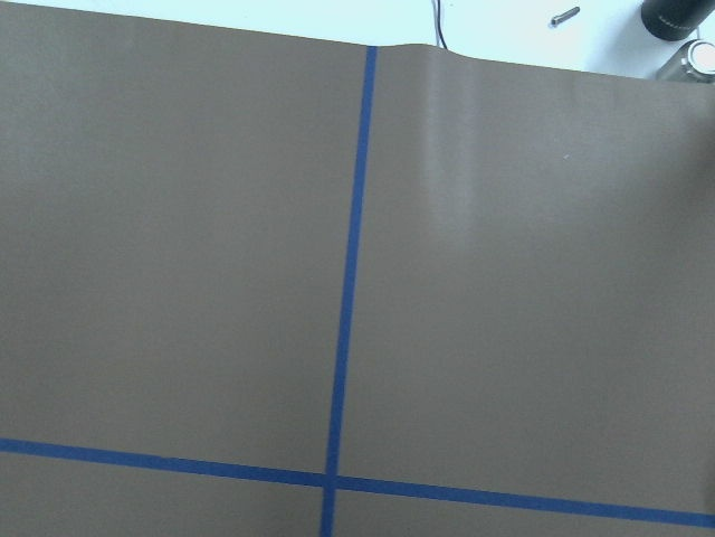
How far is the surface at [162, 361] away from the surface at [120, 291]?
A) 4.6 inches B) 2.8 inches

B)

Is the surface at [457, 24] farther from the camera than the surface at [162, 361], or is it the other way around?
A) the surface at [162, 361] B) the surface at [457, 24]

B)

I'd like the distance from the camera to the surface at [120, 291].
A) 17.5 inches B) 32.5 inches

A)

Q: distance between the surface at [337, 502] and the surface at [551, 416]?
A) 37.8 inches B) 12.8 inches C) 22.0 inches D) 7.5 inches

D)

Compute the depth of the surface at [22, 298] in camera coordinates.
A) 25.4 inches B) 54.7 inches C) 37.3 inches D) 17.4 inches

D)

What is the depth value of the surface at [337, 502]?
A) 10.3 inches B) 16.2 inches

B)

